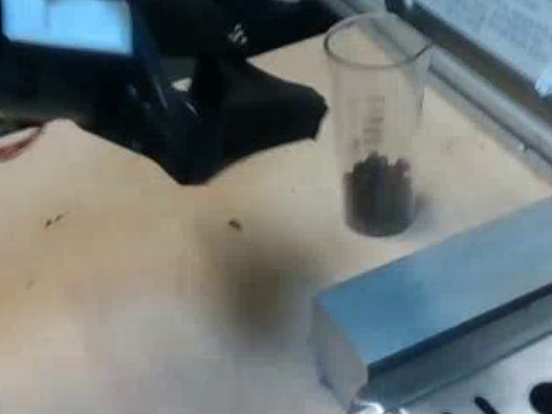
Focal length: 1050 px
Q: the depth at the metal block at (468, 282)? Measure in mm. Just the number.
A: 475
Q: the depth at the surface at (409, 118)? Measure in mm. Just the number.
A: 534
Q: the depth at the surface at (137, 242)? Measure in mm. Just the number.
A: 596
